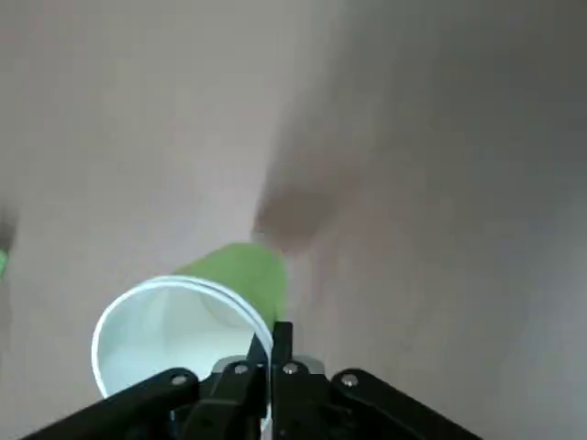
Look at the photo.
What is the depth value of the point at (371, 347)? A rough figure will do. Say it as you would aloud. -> twenty-nine centimetres
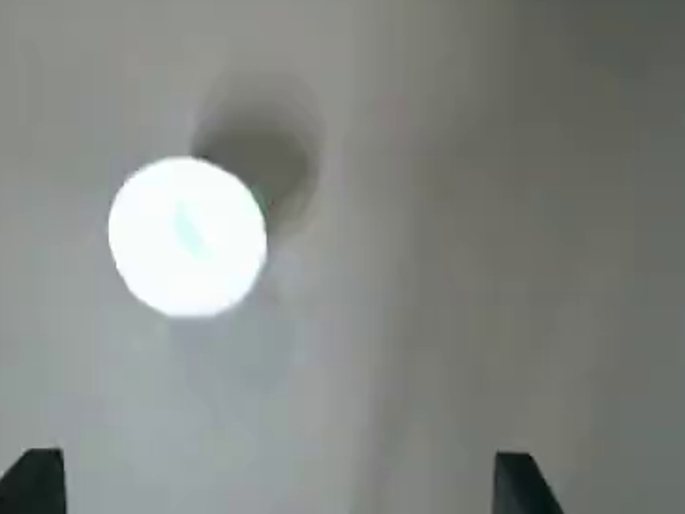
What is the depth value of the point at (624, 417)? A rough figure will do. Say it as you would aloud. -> forty-five centimetres
